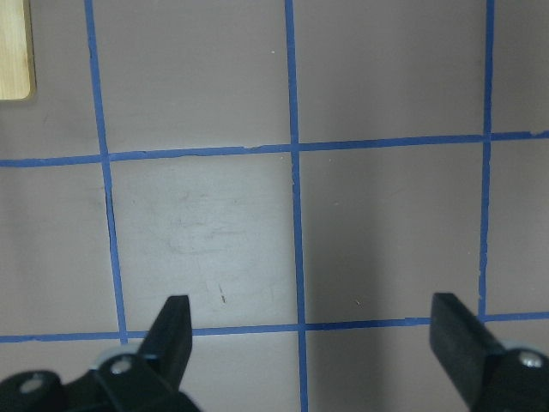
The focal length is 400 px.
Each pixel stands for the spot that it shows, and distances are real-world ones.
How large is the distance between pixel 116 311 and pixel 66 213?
142 mm

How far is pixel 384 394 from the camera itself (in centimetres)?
52.9

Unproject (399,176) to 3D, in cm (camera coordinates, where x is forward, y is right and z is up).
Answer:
(50.2, 15.3, 3.6)

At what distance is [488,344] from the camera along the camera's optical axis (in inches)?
4.30

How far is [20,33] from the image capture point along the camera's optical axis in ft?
1.560

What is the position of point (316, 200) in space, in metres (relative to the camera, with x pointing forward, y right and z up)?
(0.505, 0.048, 0.006)

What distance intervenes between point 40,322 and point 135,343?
0.415ft

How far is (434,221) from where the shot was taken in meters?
0.507

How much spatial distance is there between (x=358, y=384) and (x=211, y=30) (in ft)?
1.611

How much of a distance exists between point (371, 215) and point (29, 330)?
1.546ft

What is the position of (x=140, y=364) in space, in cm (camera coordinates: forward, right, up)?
(9.3, -3.2, -3.7)

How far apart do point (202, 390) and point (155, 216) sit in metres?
0.242

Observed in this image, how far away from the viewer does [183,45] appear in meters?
0.486

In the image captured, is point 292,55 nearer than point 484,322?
Yes

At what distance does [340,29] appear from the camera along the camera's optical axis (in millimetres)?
485

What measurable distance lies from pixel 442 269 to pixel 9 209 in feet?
1.838

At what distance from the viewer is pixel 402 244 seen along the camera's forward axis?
0.510 m

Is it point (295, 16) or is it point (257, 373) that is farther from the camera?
point (257, 373)

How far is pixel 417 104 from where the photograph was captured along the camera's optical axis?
1.620 ft

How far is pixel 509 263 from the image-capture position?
0.512 m
